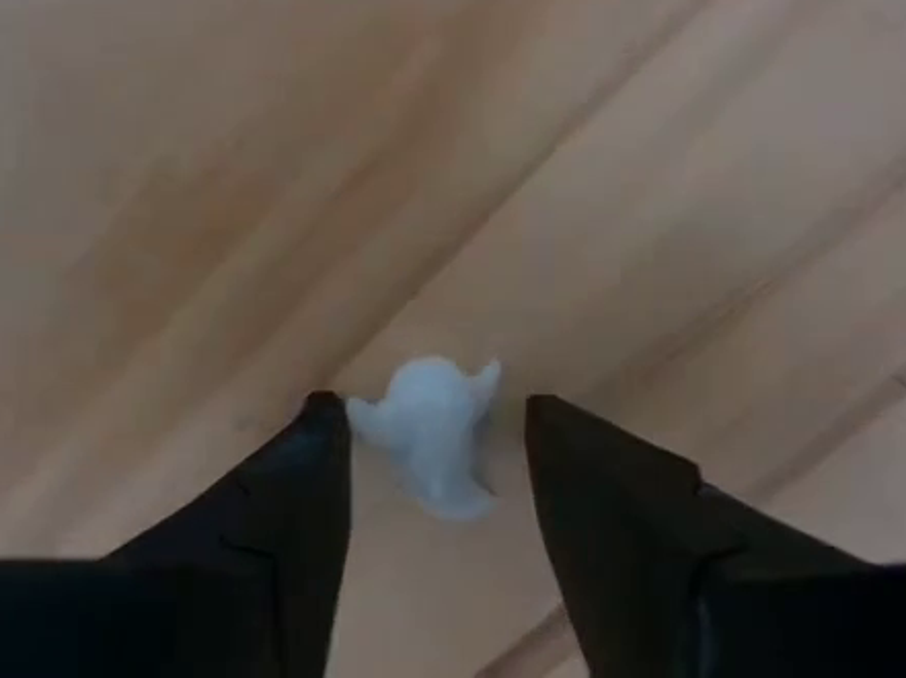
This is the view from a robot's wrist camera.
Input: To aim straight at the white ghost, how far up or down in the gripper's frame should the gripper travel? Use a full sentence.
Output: Aligning the fingers with the white ghost, as seen in the wrist camera, takes a vertical move of 5 mm up.
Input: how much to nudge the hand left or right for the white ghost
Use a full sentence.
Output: Taken left-right from the claw, the white ghost is located 6 mm left.
